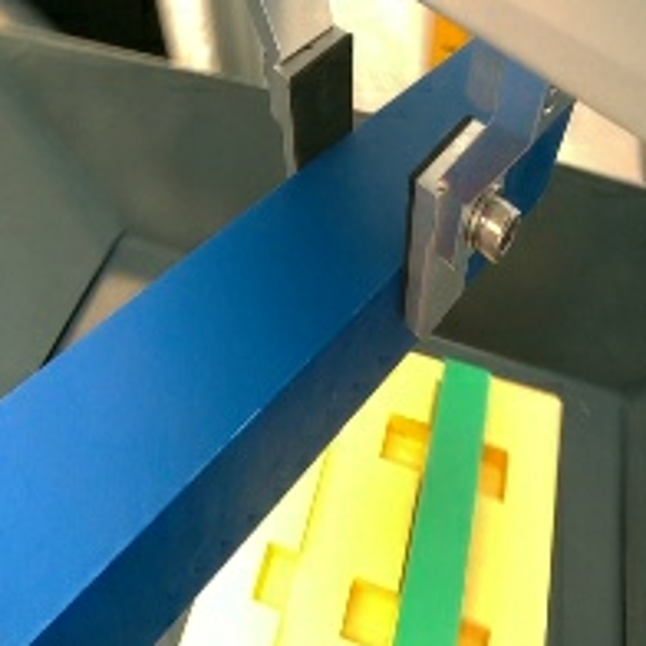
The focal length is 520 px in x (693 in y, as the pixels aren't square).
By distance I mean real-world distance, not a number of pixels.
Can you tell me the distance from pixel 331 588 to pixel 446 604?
83 millimetres

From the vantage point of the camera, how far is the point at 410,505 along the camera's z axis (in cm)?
37.0

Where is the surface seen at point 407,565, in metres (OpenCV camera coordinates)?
(0.054, 0.117, 0.324)

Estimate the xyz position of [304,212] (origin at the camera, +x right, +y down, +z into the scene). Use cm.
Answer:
(-0.5, -2.3, 14.4)

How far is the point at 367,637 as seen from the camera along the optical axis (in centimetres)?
35.1

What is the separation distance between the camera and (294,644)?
33.7cm

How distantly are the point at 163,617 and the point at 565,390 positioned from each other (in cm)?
43.9

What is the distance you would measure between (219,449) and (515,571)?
12.00 inches

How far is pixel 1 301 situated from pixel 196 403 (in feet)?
1.527

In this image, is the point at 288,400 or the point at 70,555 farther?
the point at 288,400

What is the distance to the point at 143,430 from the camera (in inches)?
4.18

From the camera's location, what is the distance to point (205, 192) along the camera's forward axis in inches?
20.34

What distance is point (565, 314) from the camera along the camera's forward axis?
0.444 m

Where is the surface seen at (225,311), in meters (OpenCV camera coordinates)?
(-0.023, -0.002, 0.124)

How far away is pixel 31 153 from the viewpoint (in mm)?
530

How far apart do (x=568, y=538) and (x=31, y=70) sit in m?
0.584

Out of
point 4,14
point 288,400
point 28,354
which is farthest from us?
point 4,14

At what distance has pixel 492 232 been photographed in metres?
0.121

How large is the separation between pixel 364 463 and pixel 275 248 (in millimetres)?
278

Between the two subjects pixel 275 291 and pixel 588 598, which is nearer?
pixel 275 291

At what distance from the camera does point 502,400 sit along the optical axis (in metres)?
0.407

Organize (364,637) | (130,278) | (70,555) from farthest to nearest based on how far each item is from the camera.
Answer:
(130,278)
(364,637)
(70,555)

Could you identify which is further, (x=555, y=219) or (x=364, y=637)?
(x=555, y=219)
